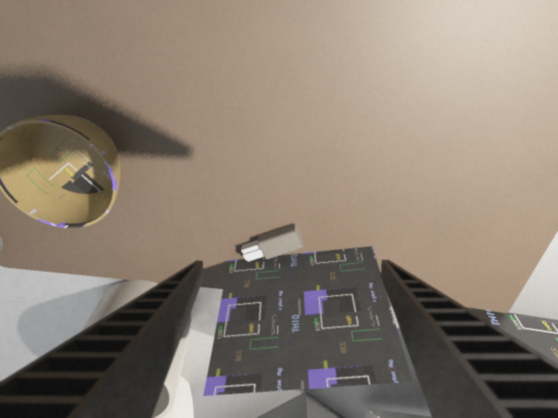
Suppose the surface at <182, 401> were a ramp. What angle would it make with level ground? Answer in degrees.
Roughly 76 degrees.

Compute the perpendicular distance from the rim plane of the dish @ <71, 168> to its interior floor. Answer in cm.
Roughly 3.0 cm.

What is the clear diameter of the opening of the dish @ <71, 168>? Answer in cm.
Roughly 7.2 cm.

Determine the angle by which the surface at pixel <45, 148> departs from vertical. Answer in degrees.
Roughly 90 degrees.

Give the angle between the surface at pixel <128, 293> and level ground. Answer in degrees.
Roughly 87 degrees.

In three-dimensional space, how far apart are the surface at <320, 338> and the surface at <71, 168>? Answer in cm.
Roughly 20.5 cm.

